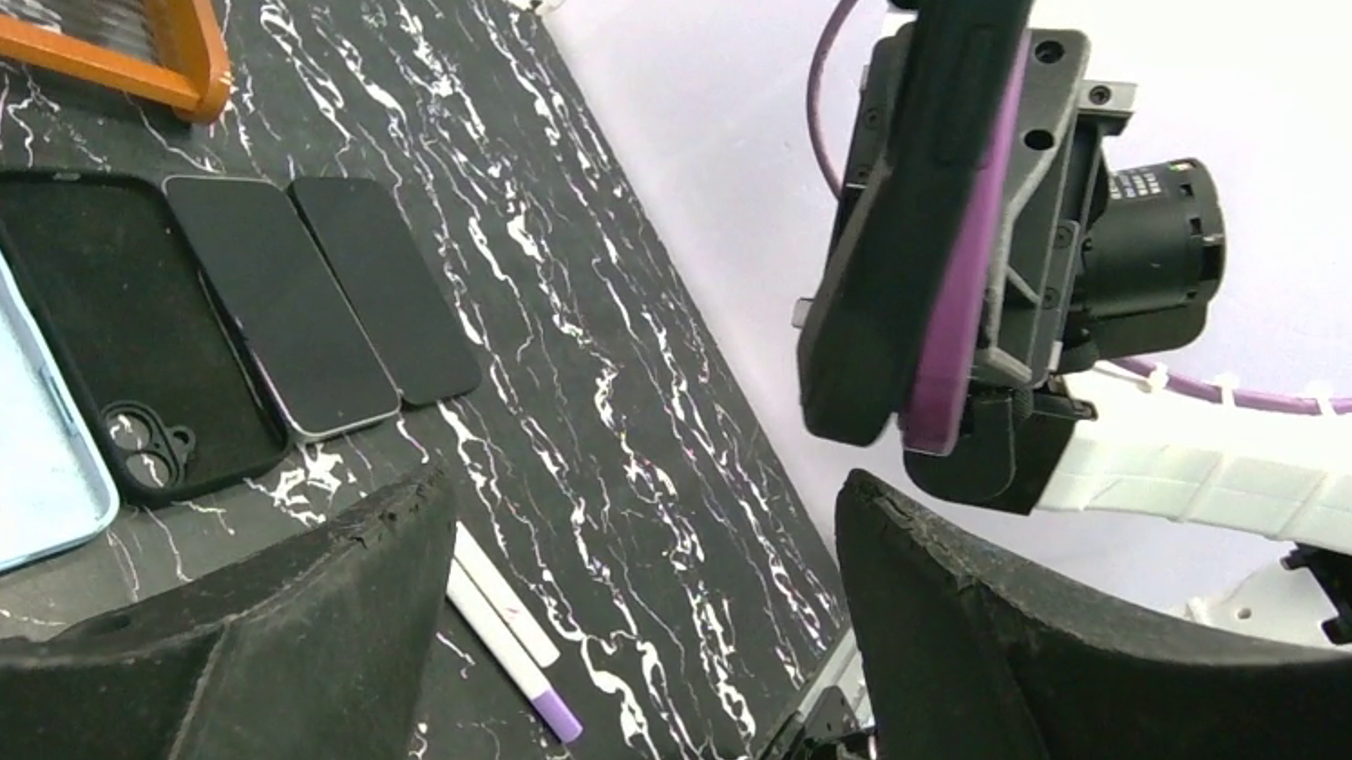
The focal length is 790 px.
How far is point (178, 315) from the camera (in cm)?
34.5
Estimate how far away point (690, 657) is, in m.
0.526
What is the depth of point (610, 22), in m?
0.859
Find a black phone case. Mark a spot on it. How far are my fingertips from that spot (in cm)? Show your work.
Where the fingertips would meet: pixel (643, 484), depth ≈ 14.9 cm
Black phone case: pixel (165, 384), depth ≈ 32.6 cm
Ahead = object depth − fingertip depth = 32.6 − 14.9 = 17.7 cm
Right of the fingertips ≈ -20.3 cm
Down from the fingertips ≈ -2.0 cm
Distance = √(ahead² + right² + down²) = √(17.7² + (-20.3)² + (-2.0)²) = 27.0 cm
